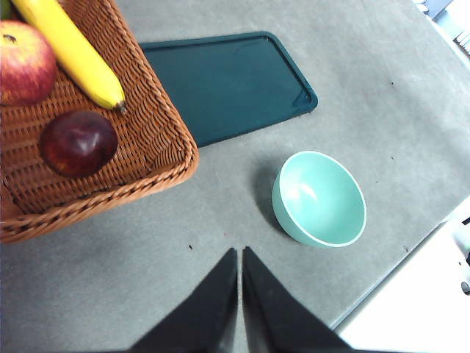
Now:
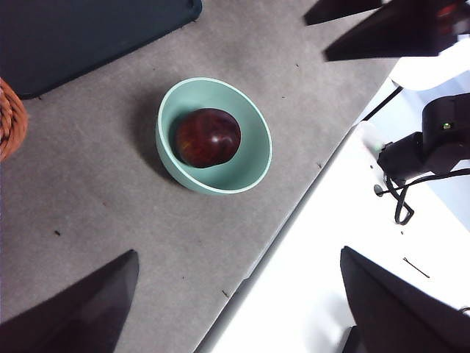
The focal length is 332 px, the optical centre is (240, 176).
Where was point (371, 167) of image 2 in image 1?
[459, 263]
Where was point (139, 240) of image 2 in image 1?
hidden
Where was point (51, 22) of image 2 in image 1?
[213, 101]
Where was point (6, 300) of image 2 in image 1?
[148, 286]
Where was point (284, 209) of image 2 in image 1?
[368, 280]
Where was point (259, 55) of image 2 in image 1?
[359, 145]
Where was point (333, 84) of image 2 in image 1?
[425, 180]
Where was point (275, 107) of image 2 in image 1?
[368, 188]
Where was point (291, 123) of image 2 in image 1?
[382, 206]
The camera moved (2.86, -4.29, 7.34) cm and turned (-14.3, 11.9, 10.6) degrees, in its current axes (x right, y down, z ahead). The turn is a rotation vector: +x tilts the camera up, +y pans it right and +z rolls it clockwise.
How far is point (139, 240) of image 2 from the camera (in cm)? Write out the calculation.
In image 1: hidden, so can't triangulate
Depth: about 30.1 cm
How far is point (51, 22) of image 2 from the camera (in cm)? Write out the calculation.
In image 1: (213, 101)
Lens distortion: small
Without the rotation = (213, 101) rotated by (14.3, -11.9, -10.6) degrees = (111, 15)
Parallax in x = 111 - 51 = 60 px
Pixels from centre = 111 - 240 = -129 px
Depth = (focal length * move right - pixels from centre * move ahead) / parallax = (332 * 2.86 - (-129) * 7.34) / 60 = (949.52 - (-946.86)) / 60 = 1896.38 / 60 = 31.6 cm
